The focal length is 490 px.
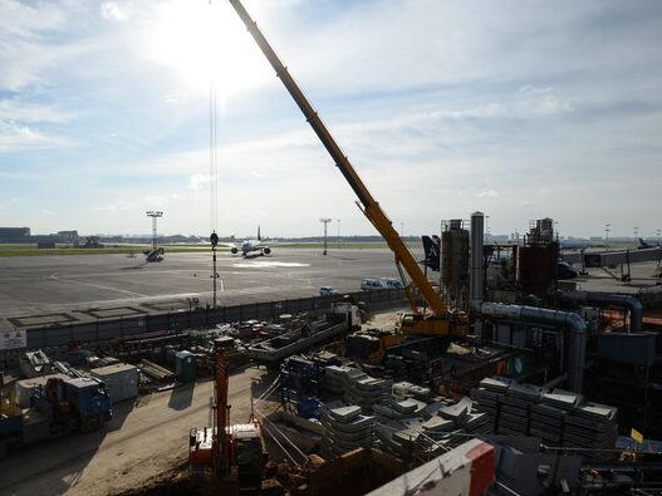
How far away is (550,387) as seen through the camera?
23712mm

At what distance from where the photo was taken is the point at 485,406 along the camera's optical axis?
1797 cm

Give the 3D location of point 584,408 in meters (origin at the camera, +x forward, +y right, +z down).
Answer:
(16.11, 8.18, 5.24)

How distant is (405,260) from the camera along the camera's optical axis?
29.7m

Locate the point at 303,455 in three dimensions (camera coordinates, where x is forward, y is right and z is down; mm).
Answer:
(16809, -990, 7328)

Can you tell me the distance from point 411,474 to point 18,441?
18.7 metres

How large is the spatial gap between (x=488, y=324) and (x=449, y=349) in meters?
2.84

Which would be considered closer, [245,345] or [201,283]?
[245,345]

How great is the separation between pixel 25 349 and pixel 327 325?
1821cm

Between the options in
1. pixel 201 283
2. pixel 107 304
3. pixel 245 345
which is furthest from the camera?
pixel 201 283

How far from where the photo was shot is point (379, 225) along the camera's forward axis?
97.6 feet

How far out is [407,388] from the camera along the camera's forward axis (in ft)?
63.7

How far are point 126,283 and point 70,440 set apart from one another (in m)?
50.7

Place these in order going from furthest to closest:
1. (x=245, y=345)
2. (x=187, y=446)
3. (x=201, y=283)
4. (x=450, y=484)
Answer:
(x=201, y=283) > (x=245, y=345) > (x=187, y=446) > (x=450, y=484)

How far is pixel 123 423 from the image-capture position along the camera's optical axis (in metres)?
19.7

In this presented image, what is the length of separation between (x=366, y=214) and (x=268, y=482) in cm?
1828

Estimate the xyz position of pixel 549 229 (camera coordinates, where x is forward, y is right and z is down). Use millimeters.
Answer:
(41553, 17888, -1442)

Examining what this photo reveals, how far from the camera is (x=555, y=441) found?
53.5 ft

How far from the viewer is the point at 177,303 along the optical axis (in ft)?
159

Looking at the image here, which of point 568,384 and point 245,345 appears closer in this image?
point 568,384

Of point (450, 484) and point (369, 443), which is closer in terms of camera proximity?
point (450, 484)

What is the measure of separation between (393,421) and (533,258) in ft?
81.5

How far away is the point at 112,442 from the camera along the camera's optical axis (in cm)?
1791
